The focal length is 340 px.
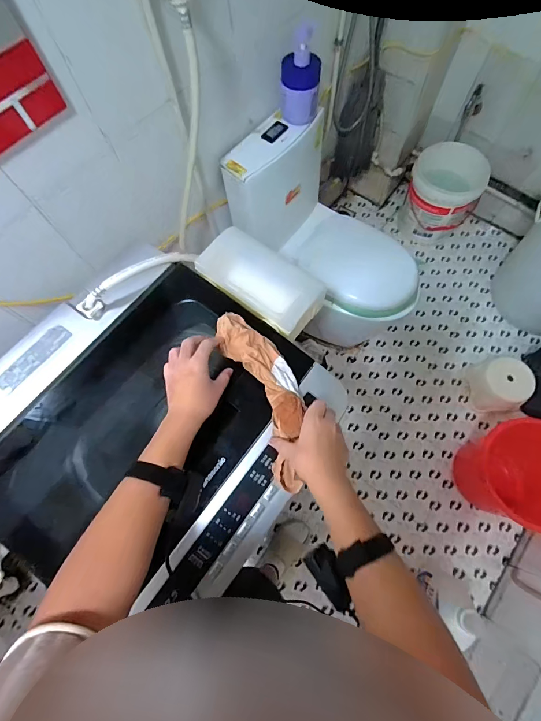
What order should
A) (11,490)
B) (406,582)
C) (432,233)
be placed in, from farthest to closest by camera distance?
1. (432,233)
2. (11,490)
3. (406,582)

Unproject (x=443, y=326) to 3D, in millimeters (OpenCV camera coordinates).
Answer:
(805, -157, 1558)

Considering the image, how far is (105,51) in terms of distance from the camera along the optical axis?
0.60m

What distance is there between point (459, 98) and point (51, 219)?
64.24 inches

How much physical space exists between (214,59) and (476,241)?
1488 millimetres

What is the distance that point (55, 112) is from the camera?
59.1cm

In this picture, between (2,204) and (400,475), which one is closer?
(2,204)

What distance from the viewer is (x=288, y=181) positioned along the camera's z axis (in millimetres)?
1081

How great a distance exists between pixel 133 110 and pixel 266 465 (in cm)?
76.3

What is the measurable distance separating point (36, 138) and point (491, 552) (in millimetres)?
1738

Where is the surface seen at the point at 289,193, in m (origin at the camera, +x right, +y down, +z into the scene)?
(0.062, -0.538, 1.077)

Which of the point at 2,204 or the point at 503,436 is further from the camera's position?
the point at 503,436

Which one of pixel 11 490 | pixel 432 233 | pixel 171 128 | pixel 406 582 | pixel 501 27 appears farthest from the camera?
pixel 432 233

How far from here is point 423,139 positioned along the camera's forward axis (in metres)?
1.61

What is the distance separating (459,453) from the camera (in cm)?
134.0

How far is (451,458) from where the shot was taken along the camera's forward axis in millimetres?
1345

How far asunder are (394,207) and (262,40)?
117.1cm

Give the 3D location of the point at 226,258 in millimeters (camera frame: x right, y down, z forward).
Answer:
(-95, -219, 720)

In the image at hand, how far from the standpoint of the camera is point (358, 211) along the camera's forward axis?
1.80 metres

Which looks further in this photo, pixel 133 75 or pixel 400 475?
pixel 400 475

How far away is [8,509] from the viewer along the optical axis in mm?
607

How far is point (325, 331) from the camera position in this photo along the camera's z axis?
5.058 feet

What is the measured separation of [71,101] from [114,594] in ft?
2.57
